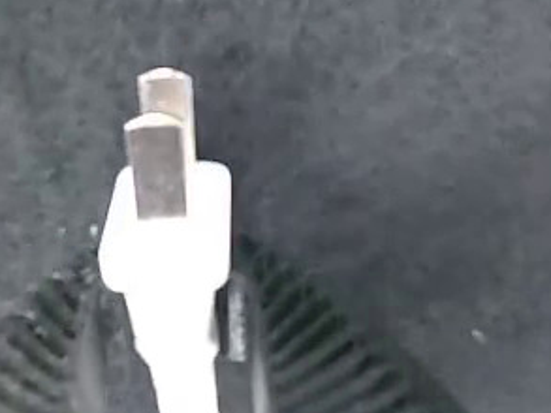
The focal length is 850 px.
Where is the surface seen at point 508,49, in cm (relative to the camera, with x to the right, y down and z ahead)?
(3.1, -2.1, 11.2)

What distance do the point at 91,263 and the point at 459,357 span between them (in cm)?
5.9

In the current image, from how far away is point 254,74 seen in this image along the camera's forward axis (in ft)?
0.370

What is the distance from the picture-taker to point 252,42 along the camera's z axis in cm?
11.1

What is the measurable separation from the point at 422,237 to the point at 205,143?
1.35 inches

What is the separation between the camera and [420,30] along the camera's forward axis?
111 millimetres

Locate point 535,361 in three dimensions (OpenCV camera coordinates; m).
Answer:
(0.040, 0.024, 0.136)

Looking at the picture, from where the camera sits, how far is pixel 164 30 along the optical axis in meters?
0.110

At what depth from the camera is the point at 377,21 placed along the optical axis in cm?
11.0

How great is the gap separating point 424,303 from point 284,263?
0.97 inches

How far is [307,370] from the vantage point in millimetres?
100

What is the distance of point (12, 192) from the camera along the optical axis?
0.120 meters

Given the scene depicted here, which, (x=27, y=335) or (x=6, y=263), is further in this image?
(x=6, y=263)

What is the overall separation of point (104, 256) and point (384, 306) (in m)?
0.045

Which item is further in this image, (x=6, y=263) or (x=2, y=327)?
(x=6, y=263)

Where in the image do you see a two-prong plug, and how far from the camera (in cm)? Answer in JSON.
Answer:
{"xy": [168, 254], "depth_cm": 10.3}

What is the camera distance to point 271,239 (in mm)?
125
